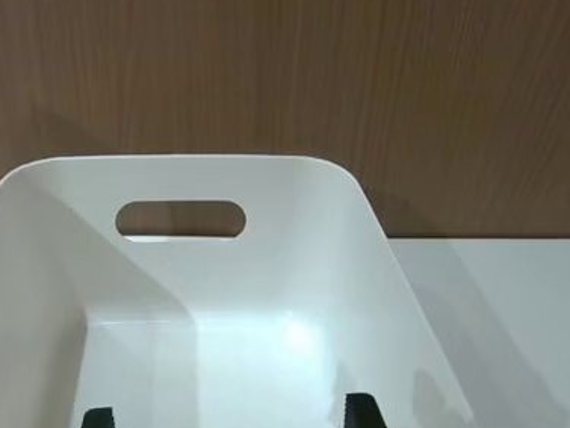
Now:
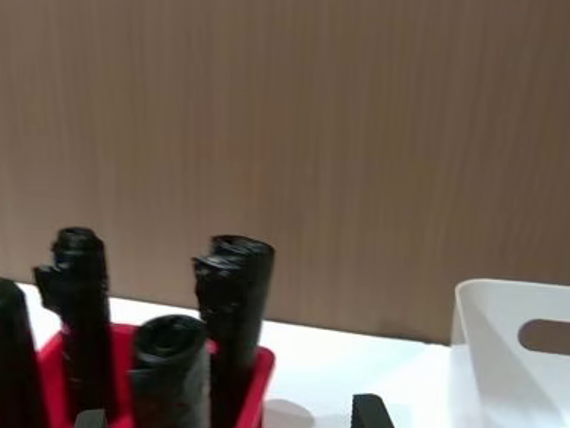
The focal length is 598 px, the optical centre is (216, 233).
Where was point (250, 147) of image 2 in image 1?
out of view
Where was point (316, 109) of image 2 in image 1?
out of view
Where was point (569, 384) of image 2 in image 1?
[190, 275]
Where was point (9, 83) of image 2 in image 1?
out of view
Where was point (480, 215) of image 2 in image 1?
[80, 64]
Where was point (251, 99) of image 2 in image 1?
out of view
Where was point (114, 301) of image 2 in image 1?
out of view
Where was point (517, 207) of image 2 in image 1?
[124, 49]
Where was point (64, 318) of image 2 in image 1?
out of view
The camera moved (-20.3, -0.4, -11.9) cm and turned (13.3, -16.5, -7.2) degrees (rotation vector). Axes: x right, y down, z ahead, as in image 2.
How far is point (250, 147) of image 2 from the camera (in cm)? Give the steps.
Match in image 1: out of view, so can't triangulate
Depth by eye ~ 57.8 cm
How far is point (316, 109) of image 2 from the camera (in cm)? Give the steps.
Match in image 1: out of view, so can't triangulate
Depth by eye ~ 54.7 cm
